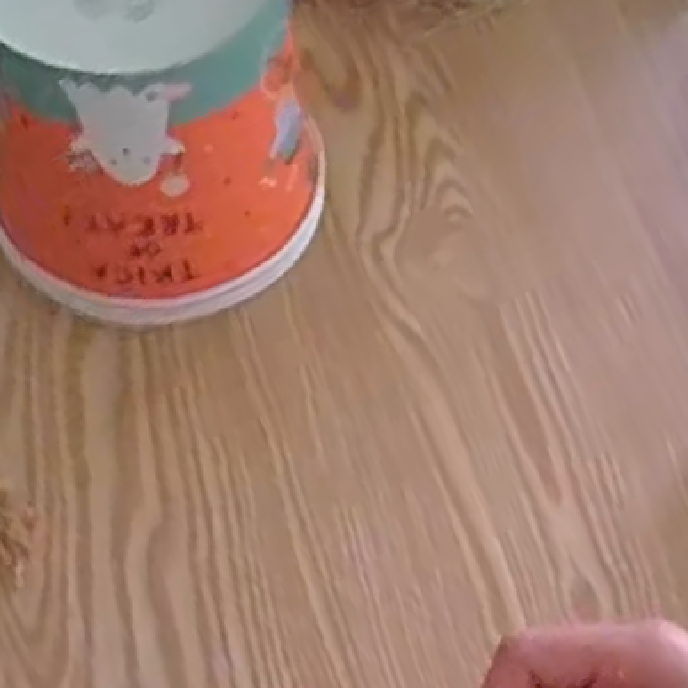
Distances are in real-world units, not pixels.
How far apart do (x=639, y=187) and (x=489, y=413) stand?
15.9cm

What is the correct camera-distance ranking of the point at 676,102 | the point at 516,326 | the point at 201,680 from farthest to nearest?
the point at 676,102, the point at 516,326, the point at 201,680

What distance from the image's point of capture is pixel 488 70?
0.647 meters

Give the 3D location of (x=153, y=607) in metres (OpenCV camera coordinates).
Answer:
(-0.083, 0.114, 0.494)

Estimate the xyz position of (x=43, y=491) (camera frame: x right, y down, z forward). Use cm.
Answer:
(-13.4, 6.6, 51.4)

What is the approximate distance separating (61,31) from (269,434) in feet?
0.629

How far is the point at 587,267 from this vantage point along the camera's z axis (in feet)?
1.948

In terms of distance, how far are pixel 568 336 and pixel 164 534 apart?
219 millimetres

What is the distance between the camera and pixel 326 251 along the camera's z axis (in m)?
0.586

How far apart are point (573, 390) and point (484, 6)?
9.24 inches

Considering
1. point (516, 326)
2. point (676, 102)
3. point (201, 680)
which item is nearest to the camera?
point (201, 680)

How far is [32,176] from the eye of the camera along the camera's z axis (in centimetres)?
50.9

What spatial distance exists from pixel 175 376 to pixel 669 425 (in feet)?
0.774

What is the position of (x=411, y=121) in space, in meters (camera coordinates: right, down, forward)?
(0.036, -0.116, 0.633)

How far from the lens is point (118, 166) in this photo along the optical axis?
0.476m

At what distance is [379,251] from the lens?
590 millimetres

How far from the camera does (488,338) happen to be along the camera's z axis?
570 mm

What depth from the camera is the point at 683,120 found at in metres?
0.641

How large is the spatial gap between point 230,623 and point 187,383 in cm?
11.8

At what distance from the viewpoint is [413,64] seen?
0.647m

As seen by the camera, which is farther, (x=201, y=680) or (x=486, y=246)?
(x=486, y=246)

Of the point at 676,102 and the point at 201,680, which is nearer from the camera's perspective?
the point at 201,680
